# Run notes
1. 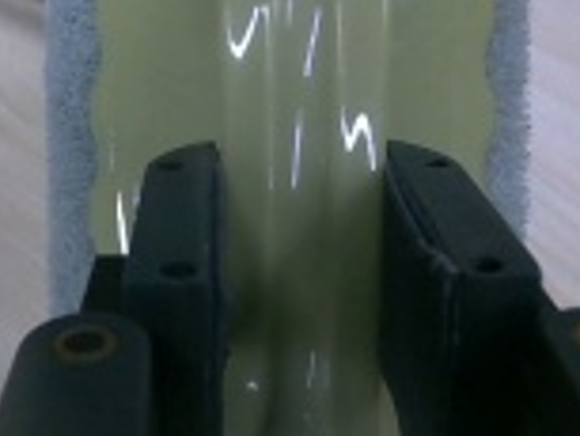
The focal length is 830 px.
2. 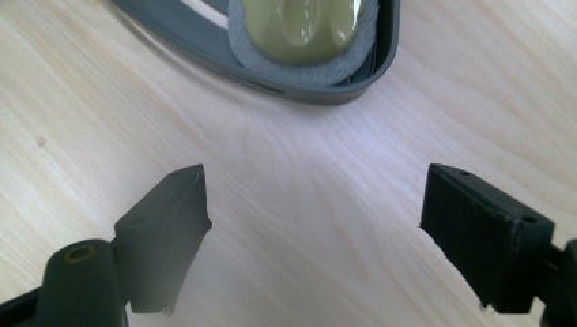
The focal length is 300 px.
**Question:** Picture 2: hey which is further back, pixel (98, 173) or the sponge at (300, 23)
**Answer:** Pixel (98, 173), I'd say.

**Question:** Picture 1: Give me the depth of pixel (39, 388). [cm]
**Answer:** Roughly 6.5 centimeters from the viewpoint.

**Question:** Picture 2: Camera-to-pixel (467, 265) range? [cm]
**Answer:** It's about 7.8 centimeters away.

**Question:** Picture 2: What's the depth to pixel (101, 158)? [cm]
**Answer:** Close to 18.7 centimeters.

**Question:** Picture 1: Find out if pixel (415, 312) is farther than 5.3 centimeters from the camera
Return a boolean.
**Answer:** true

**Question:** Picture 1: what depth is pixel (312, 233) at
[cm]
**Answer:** Approximately 9.7 centimeters.

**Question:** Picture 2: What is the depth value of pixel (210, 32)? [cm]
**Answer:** Looks like 17.9 centimeters.

